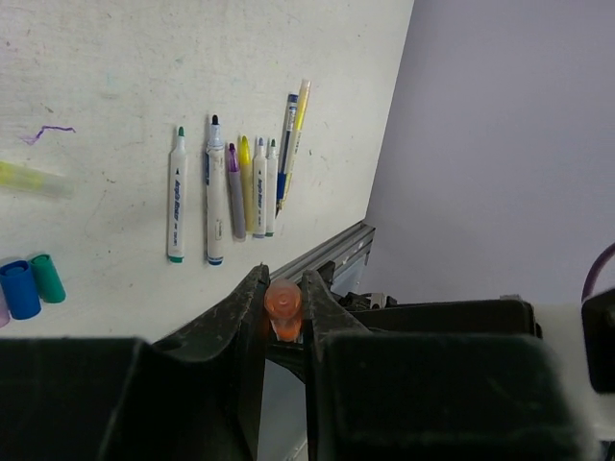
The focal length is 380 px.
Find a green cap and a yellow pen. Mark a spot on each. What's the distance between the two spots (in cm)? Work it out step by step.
Green cap: pixel (50, 287), depth ≈ 22.6 cm
Yellow pen: pixel (244, 146), depth ≈ 34.6 cm
Offset across the image ≈ 15.1 cm
Depth offset = 34.6 - 22.6 = 12.0 cm
Straight-line distance = √(offset across the image² + depth offset²) = √(15.1² + 12.0²) = 19.3 cm
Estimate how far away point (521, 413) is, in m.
0.030
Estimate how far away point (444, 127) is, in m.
0.680
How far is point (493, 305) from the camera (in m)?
0.174
